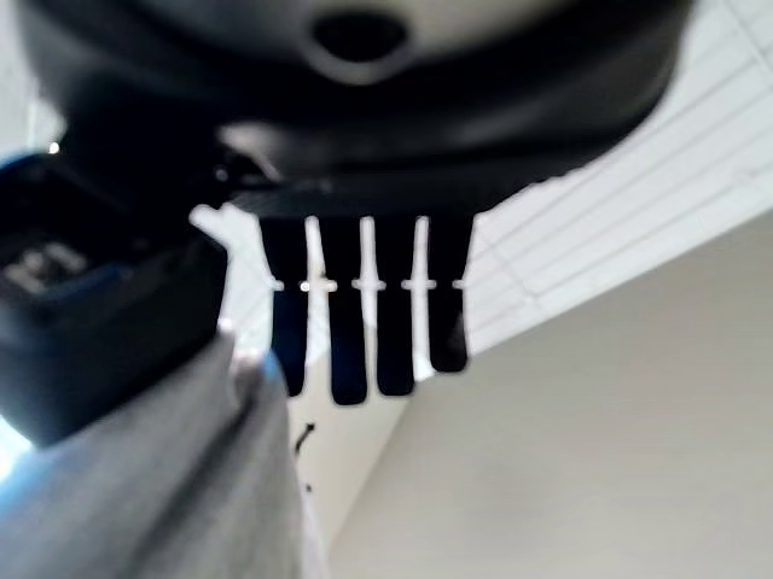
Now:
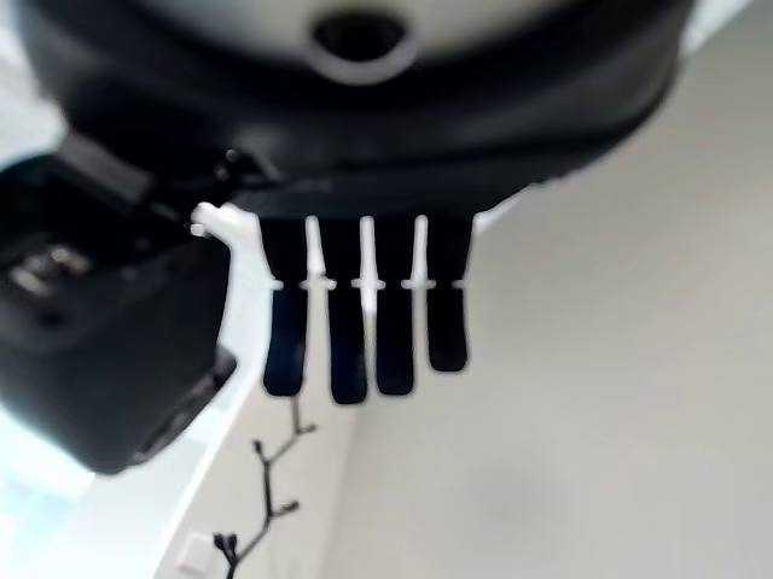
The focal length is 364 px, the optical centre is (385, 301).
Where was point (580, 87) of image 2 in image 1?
on the gripper
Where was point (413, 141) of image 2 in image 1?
on the gripper
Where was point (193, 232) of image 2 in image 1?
on the gripper
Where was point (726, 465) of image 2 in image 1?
out of view
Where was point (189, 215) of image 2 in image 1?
on the gripper
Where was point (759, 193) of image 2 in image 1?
out of view
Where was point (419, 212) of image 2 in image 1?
on the gripper
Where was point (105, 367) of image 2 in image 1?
on the gripper
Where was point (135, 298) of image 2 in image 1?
on the gripper
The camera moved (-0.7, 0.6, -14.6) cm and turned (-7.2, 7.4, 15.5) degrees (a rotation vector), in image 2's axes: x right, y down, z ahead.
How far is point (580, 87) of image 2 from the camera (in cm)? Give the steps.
Same point in image 1: it moves with the camera, so can't triangulate
Depth by eye ≈ 5.2 cm
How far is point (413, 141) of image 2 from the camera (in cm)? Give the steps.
Same point in image 1: it moves with the camera, so can't triangulate
Depth by eye ≈ 5.8 cm
